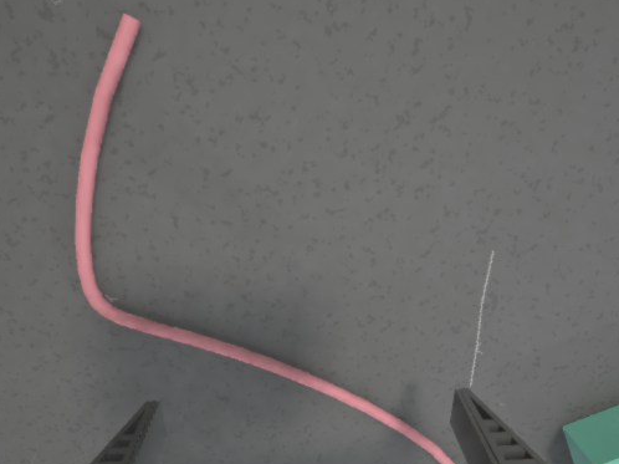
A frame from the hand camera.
Kindly provide the distance between point (88, 367) and point (418, 40). Measure in meters.

0.129 m

the depth at point (154, 238) in meters?

0.105 m

please estimate depth for point (103, 46)
Measure in meters.

0.089 m

